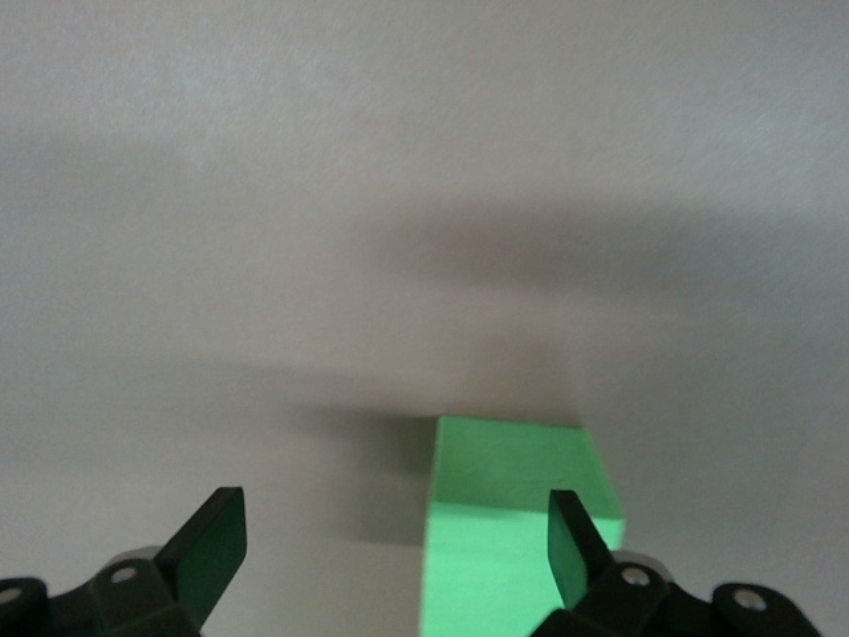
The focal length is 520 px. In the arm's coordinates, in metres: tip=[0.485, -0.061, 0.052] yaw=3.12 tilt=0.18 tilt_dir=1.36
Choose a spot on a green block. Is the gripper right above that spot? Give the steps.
Green block: pixel (491, 587)
Where the gripper would land: (409, 431)
Error right in the picture ≈ 0.032 m
Error up in the picture ≈ -0.028 m
Picture right, in the arm's axes = (cos(yaw), sin(yaw)) = (cos(3.12), sin(3.12)) = (-1.000, 0.022)
Picture up, in the arm's axes = (-sin(yaw), cos(yaw)) = (-0.022, -1.000)
Move = error right × picture right + error up × picture up = 0.032 × (-1.000, 0.022) + (-0.028) × (-0.022, -1.000) = (-0.031, 0.029) m
New position = tip + move = (0.485, -0.061) + (-0.031, 0.029) = (0.454, -0.032) m
Distance to move = √((-0.031)² + 0.029²) = 0.042 m
Lined up (within 0.02 m)? 0.042 ≥ 0.02, so no
